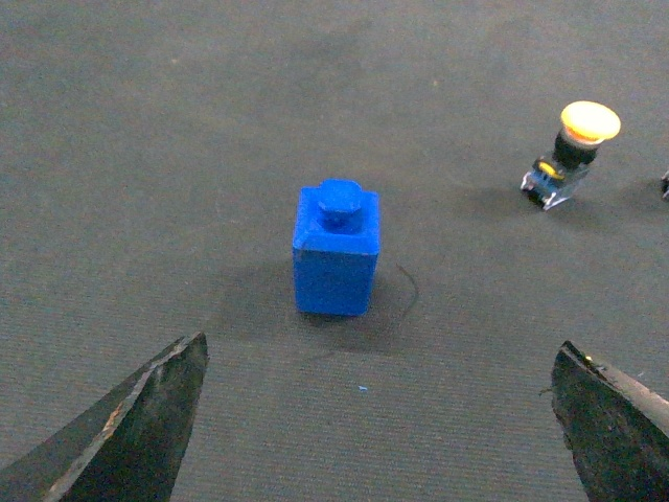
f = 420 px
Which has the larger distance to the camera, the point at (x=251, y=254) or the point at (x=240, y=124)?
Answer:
the point at (x=240, y=124)
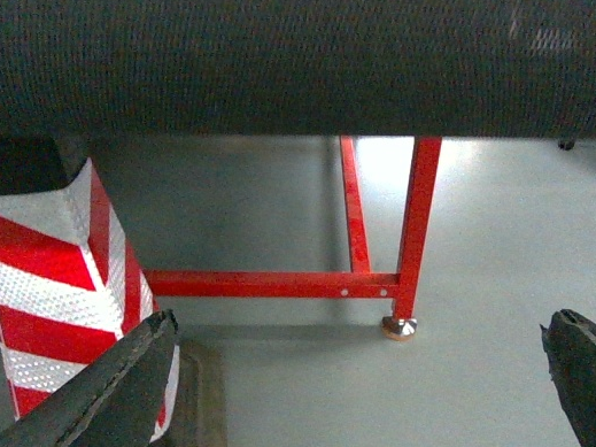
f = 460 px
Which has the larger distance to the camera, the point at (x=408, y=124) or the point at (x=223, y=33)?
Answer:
the point at (x=408, y=124)
